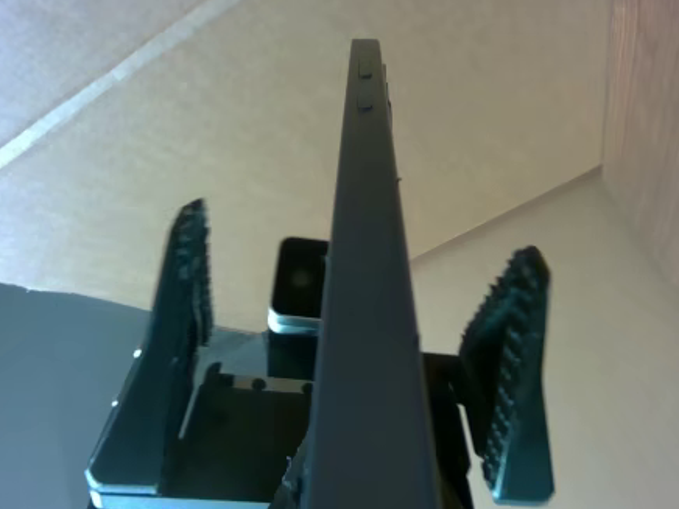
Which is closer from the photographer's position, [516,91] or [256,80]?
[256,80]

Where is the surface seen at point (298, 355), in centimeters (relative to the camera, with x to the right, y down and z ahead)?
(-1.8, 4.6, 23.2)

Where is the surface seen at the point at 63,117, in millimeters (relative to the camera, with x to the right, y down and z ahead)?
(-247, -123, 475)

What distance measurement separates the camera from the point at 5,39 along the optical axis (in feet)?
1.317

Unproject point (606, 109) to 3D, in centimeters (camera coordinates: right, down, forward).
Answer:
(37.2, -20.2, 67.3)

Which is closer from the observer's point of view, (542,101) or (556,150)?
(542,101)

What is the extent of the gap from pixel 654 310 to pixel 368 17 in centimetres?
74.0

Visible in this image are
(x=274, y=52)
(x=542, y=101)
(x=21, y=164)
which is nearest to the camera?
(x=274, y=52)

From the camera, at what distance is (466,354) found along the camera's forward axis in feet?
0.646

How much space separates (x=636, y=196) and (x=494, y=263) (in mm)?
307

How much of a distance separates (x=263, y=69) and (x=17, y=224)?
1.105ft

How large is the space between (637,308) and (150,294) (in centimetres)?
83.4

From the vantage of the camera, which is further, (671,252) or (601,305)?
(601,305)

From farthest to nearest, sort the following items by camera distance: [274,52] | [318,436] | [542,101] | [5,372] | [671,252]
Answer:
[5,372]
[671,252]
[542,101]
[274,52]
[318,436]

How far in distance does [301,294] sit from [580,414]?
837 mm

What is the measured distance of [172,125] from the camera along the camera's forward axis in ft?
1.688

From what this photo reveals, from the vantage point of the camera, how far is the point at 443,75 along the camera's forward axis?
21.46 inches

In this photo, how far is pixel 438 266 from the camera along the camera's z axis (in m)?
1.044

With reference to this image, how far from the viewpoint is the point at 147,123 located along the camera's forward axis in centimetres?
50.5

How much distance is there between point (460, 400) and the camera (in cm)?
19.7

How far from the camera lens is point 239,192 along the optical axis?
25.17 inches

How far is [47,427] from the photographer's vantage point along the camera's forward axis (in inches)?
59.90

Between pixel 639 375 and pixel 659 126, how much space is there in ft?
1.632
